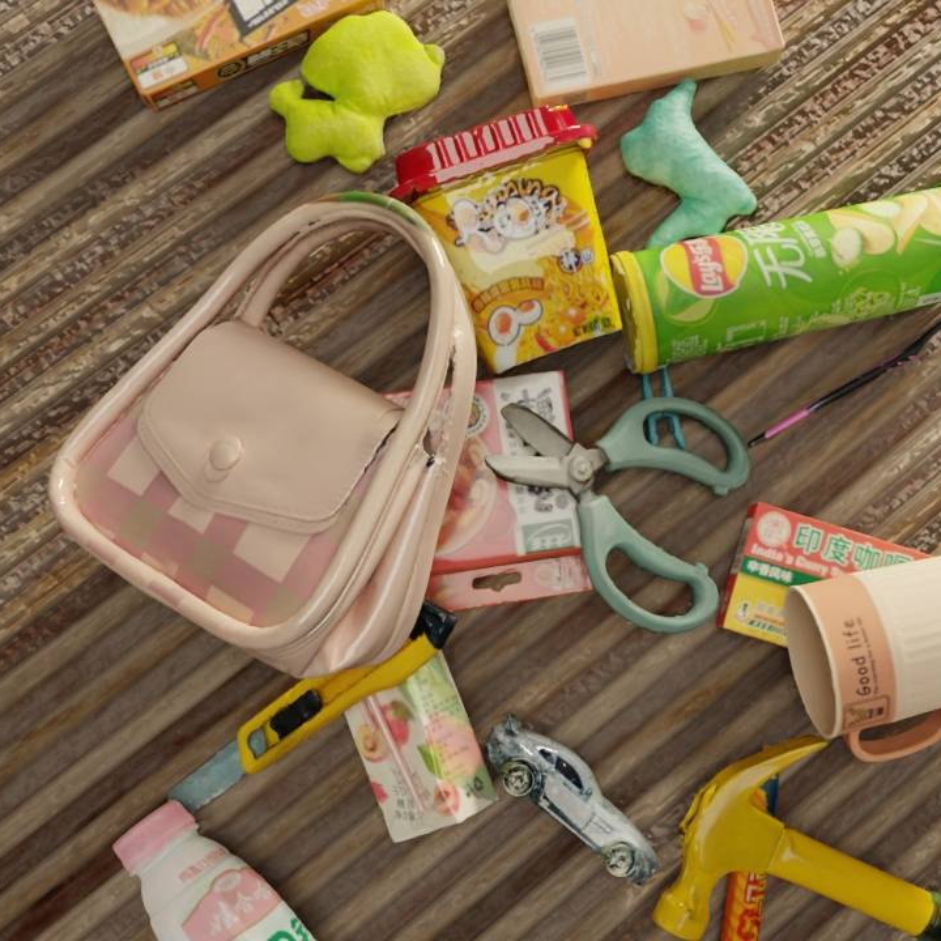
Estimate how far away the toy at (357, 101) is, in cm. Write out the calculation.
Edge pixels: (408, 25), (292, 158)
Actual size ≈ 10.5 cm
Size in the image = √((408 − 292)² + (158 − 25)²) = 176 px
Focal length ≈ 1200 px
Distance from the camera = focal length × actual size / size in the image = 1200 × 10.5 / 176 = 71.6 cm
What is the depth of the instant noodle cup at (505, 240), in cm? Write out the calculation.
Edge pixels: (478, 125), (558, 349)
Actual size ≈ 13.4 cm
Size in the image = √((558 − 478)² + (349 − 125)²) = 238 px
Distance from the camera = focal length × actual size / size in the image = 1200 × 13.4 / 238 = 67.6 cm
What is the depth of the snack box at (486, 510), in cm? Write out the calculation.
Edge pixels: (509, 377), (509, 603)
Actual size ≈ 12.9 cm
Size in the image = 603 − 377 = 226 px
Distance from the camera = focal length × actual size / size in the image = 1200 × 12.9 / 226 = 68.5 cm
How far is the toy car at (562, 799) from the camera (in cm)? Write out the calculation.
Edge pixels: (490, 734), (659, 866)
Actual size ≈ 12.0 cm
Size in the image = √((659 − 490)² + (866 − 734)²) = 214 px
Distance from the camera = focal length × actual size / size in the image = 1200 × 12.0 / 214 = 67.3 cm
